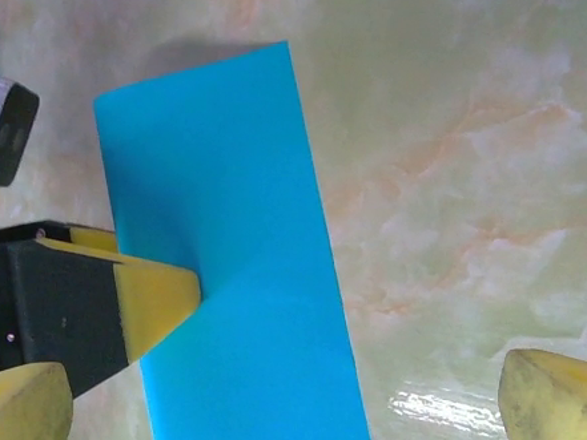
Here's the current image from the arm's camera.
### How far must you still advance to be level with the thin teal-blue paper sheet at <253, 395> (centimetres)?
About 7.4cm along the axis.

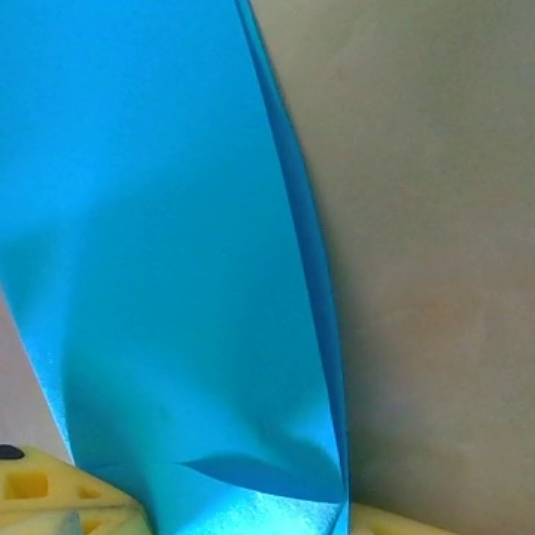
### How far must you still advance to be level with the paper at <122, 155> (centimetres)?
About 3.9cm along the axis.

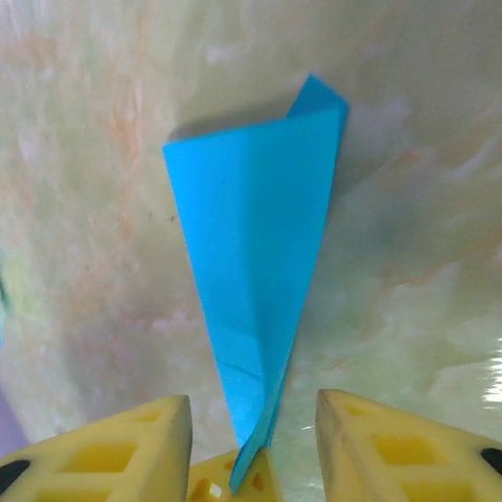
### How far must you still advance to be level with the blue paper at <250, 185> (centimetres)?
About 6.9cm along the axis.

